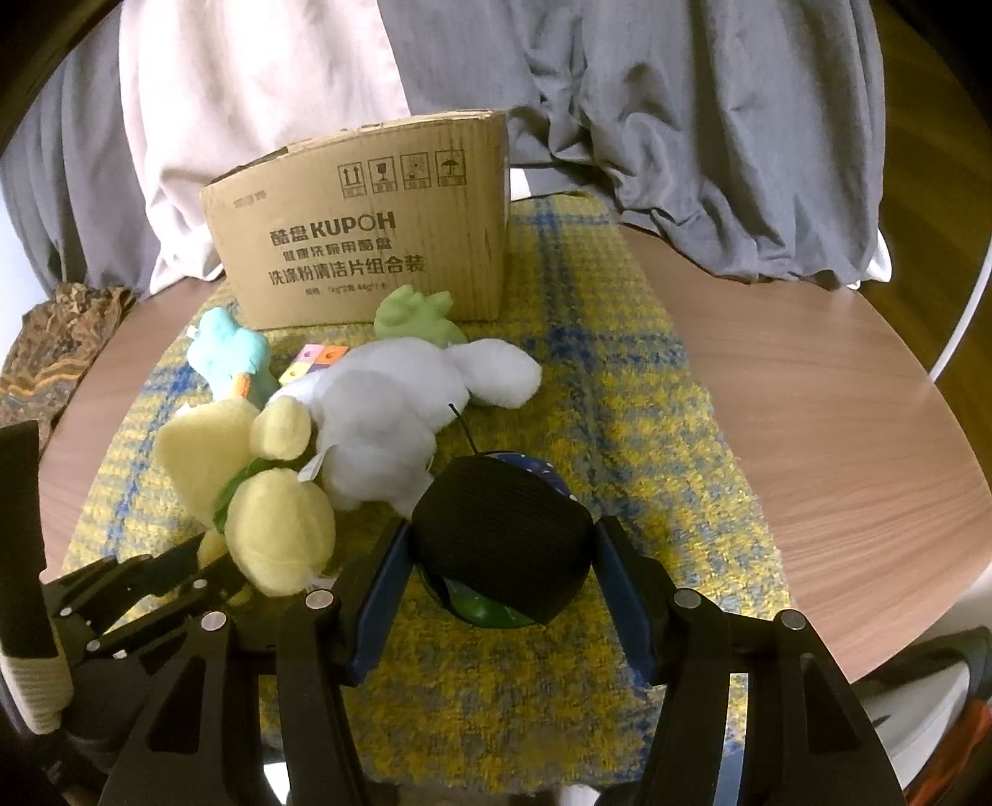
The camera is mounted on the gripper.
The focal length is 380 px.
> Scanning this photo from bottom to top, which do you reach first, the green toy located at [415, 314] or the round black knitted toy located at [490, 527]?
the round black knitted toy
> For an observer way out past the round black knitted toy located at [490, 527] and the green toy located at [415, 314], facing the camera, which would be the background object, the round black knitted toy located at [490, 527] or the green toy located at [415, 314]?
the round black knitted toy
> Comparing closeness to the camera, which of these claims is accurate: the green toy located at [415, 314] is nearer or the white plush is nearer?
the white plush is nearer
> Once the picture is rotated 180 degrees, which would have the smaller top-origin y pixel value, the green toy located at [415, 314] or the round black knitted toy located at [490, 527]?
the round black knitted toy
